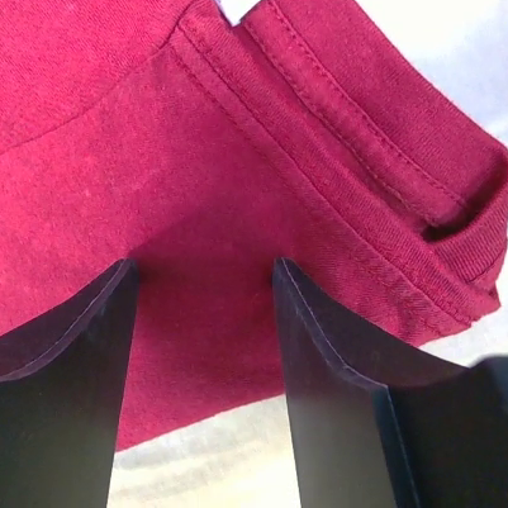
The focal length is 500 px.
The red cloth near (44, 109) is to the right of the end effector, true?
No
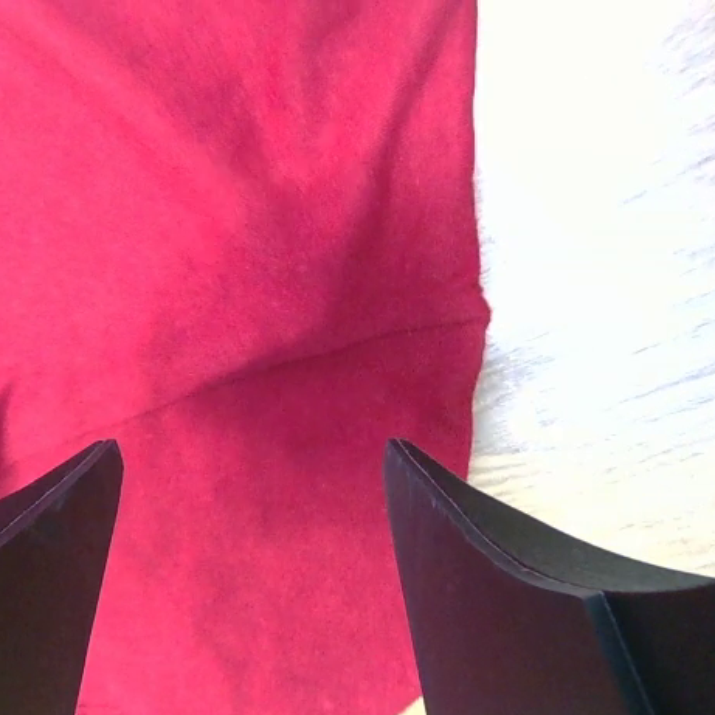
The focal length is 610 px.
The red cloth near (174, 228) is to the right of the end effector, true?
No
